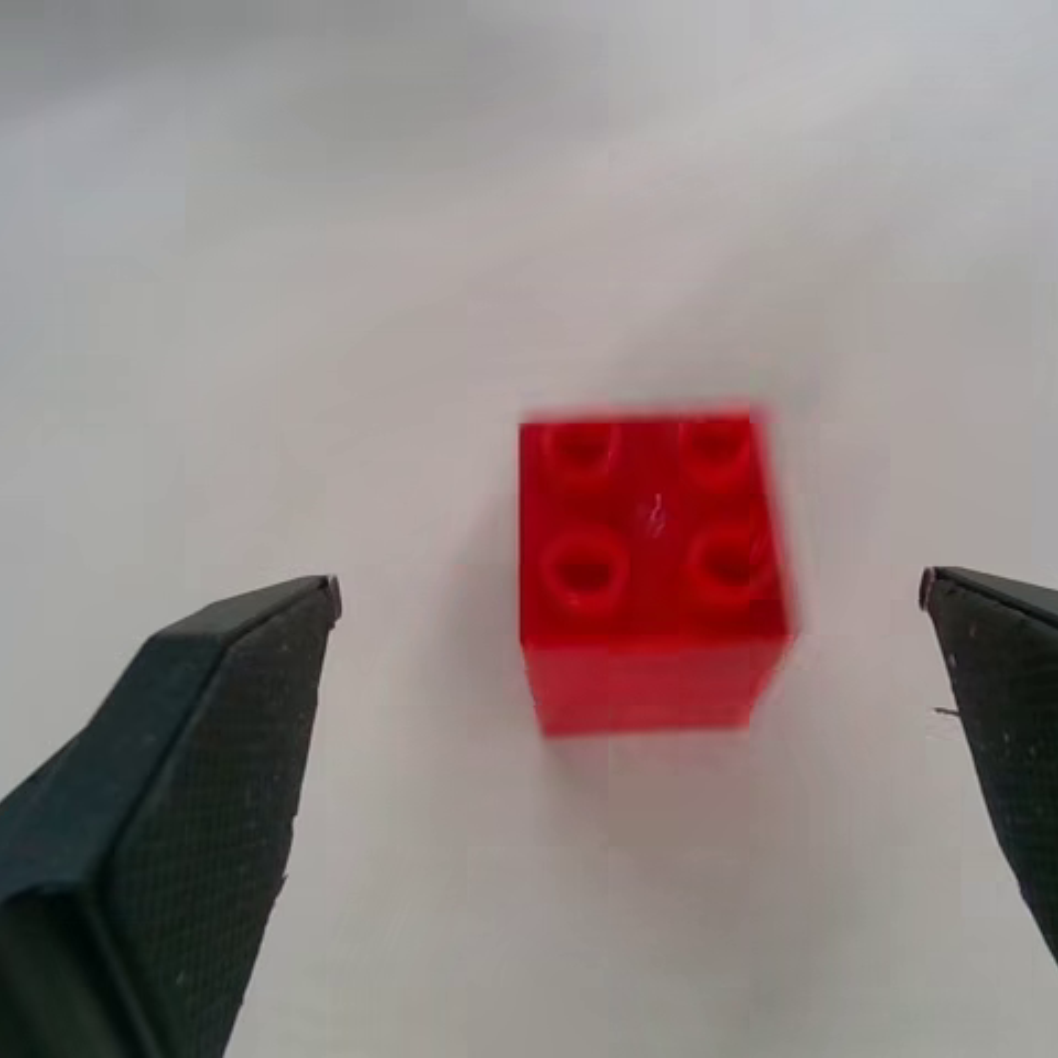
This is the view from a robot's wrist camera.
What distance separates the red cube at pixel 655,585 from the camera? Round it.

4 inches

Tell me if the red cube at pixel 655,585 is wider than 2.1 inches.

No

